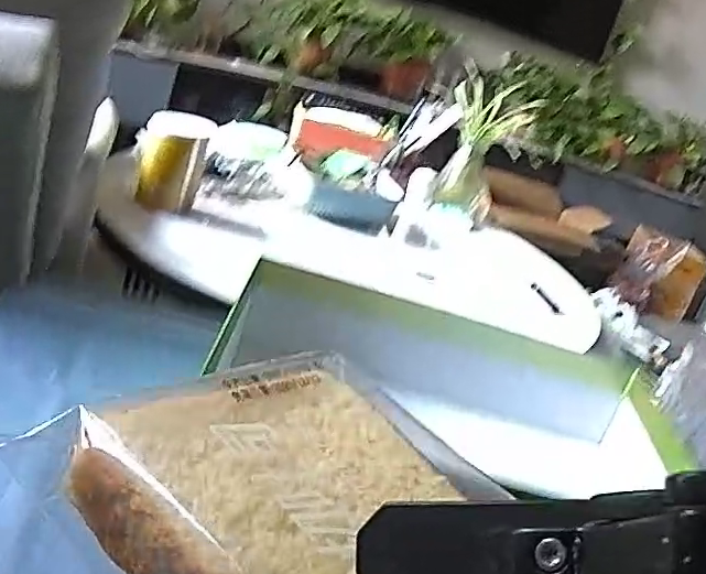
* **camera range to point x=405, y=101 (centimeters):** 257
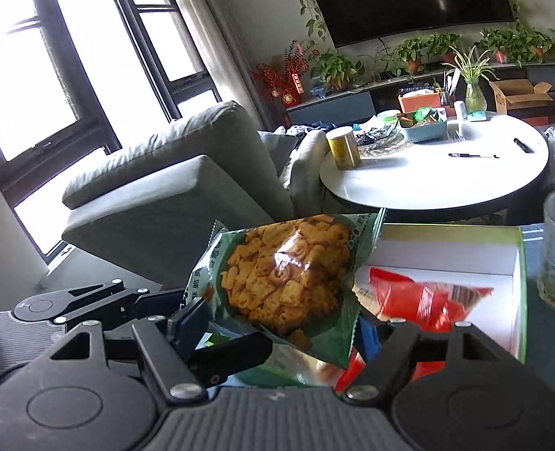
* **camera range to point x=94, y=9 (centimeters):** 117
